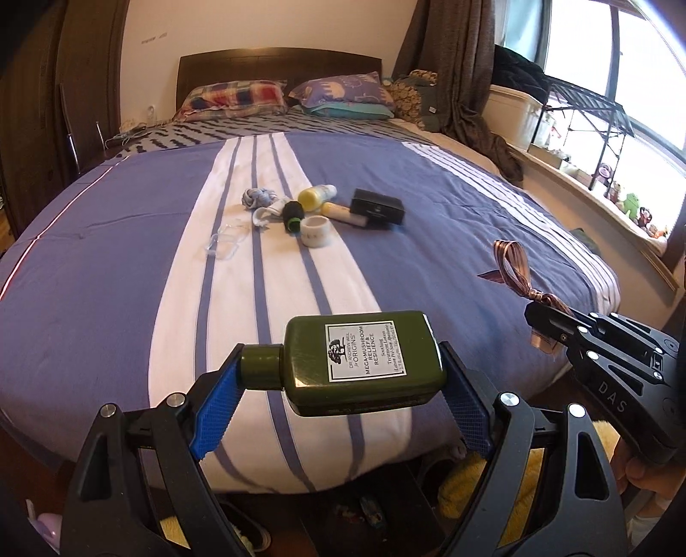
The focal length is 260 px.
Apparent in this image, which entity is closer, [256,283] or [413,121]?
[256,283]

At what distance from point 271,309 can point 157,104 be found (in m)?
2.085

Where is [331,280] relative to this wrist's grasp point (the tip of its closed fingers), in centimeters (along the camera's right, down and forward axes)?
(-1.2, -3.1, 12.3)

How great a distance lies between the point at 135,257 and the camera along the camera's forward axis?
0.818ft

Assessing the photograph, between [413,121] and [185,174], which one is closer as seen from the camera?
[185,174]

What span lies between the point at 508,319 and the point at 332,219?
0.258 m

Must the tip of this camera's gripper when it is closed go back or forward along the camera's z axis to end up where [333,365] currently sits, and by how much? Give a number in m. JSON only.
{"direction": "back", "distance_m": 0.036}

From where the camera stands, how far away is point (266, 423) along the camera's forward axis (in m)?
0.159

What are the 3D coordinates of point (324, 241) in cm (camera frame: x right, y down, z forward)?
(-2.2, -4.0, 29.6)

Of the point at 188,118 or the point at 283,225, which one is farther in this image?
the point at 188,118

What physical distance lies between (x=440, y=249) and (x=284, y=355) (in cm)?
27.3

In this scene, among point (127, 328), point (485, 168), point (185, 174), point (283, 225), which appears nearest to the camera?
point (127, 328)

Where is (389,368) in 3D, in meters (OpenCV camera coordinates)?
(0.017, 0.035, 0.094)

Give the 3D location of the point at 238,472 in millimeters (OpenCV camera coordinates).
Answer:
(-85, 158, 156)

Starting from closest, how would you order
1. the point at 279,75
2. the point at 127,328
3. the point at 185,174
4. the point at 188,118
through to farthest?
the point at 127,328 < the point at 185,174 < the point at 188,118 < the point at 279,75

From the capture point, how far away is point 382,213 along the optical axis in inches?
12.96

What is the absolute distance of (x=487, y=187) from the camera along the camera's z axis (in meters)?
0.647

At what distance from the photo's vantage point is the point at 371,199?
1.094 ft

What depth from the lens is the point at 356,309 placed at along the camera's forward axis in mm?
227

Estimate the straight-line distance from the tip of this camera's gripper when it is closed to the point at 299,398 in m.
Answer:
0.047

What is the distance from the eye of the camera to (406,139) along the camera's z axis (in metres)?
1.046

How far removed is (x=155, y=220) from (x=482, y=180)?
829mm

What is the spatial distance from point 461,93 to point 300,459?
1.696m

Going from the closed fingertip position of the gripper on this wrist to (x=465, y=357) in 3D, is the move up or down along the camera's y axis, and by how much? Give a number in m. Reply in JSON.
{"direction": "down", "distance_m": 0.038}

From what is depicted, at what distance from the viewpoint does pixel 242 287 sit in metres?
0.235

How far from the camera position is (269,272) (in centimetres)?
25.5

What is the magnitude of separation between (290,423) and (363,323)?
0.363ft
